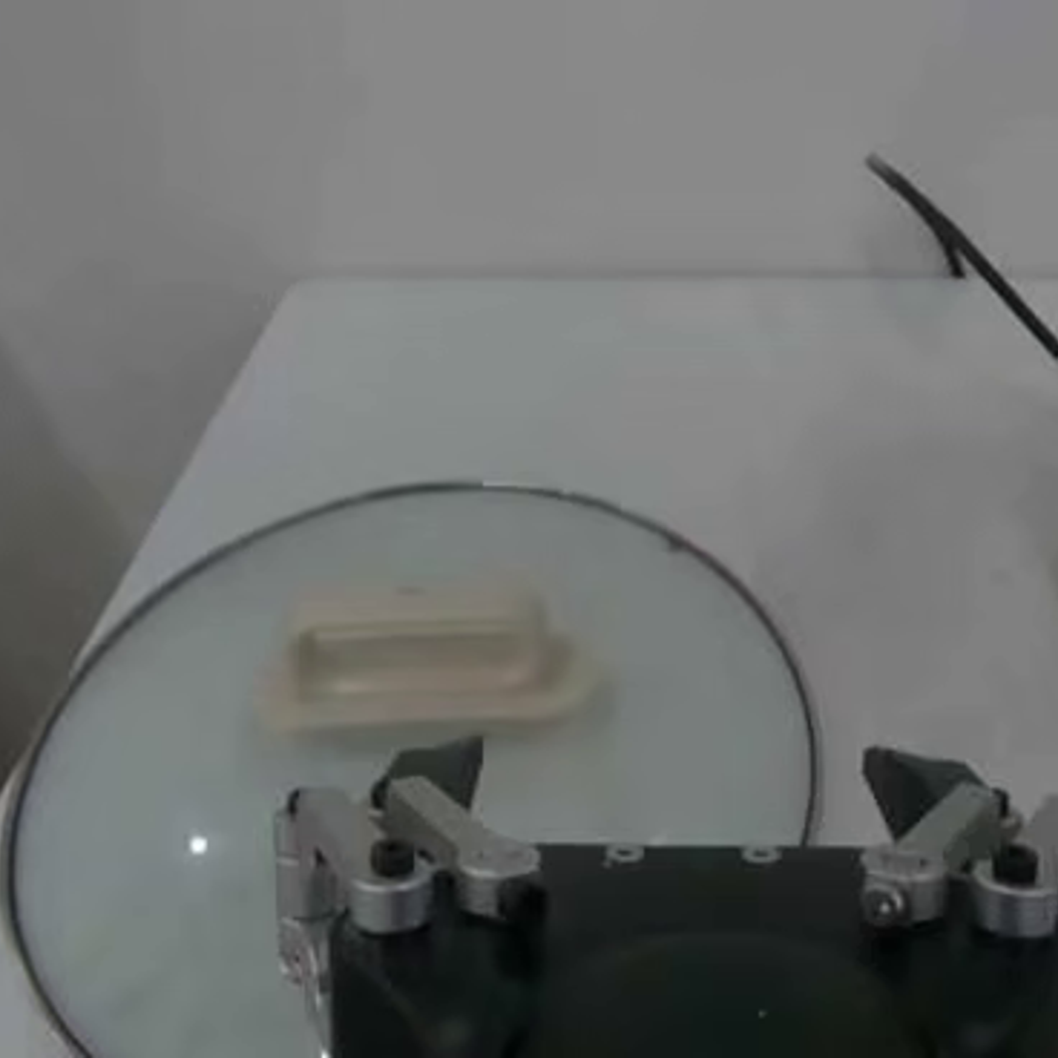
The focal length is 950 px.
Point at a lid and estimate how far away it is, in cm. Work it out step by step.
Pixel: (674, 763)
Opposite edges: (3, 911), (746, 593)
Apparent span = √((746 - 3)² + (911 - 593)²) = 808 px
True span ≈ 28.7 cm
Distance from the camera = focal length × true span / apparent span = 950 × 28.7 / 808 = 33.7 cm
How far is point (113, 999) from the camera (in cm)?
27.4
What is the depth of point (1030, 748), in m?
0.357
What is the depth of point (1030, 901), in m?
0.140
